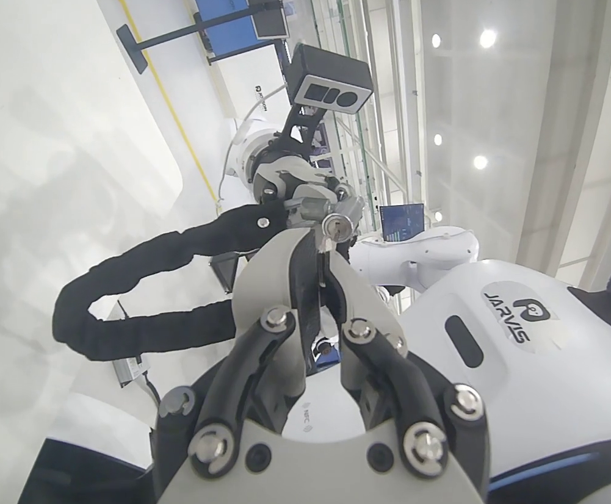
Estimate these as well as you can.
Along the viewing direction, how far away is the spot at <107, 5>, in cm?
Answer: 197.4 cm
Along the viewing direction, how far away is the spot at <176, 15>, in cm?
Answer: 336.0 cm
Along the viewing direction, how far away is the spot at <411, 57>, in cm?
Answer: 465.7 cm
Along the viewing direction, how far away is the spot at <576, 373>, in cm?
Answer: 24.1 cm
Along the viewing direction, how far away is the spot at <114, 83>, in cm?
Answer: 49.0 cm
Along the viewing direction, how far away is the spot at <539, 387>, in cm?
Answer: 24.6 cm
